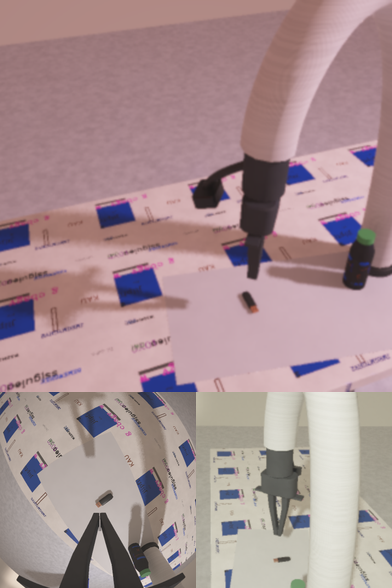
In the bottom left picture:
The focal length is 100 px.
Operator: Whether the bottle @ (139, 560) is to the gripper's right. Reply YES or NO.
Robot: YES
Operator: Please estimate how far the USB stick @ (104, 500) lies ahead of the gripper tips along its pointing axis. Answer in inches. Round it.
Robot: About 3 inches.
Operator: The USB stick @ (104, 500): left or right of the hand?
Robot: Looks like right.
